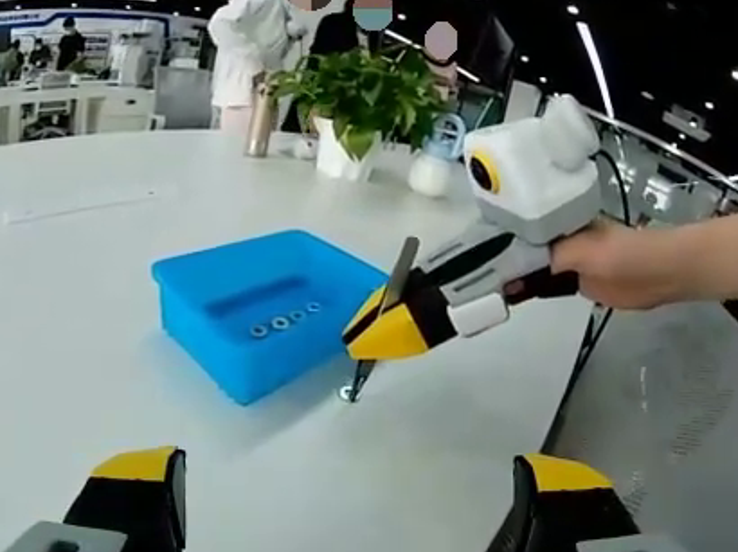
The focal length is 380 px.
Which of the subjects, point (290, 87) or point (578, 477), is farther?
point (290, 87)

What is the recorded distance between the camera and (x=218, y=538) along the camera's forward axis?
5.78 inches

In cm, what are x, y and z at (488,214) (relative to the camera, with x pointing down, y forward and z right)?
(-4.0, 24.0, 7.9)

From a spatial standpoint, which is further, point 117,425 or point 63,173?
point 63,173

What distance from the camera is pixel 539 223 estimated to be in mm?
189

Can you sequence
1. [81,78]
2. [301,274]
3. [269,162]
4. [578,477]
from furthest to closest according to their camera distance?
[81,78]
[269,162]
[301,274]
[578,477]

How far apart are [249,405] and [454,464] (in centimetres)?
14.4

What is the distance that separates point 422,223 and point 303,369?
1.552 feet

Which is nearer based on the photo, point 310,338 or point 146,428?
point 146,428

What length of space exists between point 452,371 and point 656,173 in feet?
20.205

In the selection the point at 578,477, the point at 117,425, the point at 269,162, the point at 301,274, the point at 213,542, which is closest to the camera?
the point at 578,477

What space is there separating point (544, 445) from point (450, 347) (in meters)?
0.131

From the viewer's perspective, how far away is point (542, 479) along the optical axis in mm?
87

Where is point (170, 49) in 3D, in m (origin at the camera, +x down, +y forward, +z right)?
(-3.303, 4.227, -2.860)

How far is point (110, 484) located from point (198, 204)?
20.16 inches

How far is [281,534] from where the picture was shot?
16.0cm

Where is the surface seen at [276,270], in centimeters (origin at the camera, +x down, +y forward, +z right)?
(-0.5, 35.0, -8.7)

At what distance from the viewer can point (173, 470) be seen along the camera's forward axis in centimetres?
8.6

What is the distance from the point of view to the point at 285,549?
153 mm

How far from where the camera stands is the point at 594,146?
6.85 inches

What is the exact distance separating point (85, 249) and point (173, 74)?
256.8 cm

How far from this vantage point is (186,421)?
205 millimetres

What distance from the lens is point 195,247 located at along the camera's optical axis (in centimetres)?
40.3
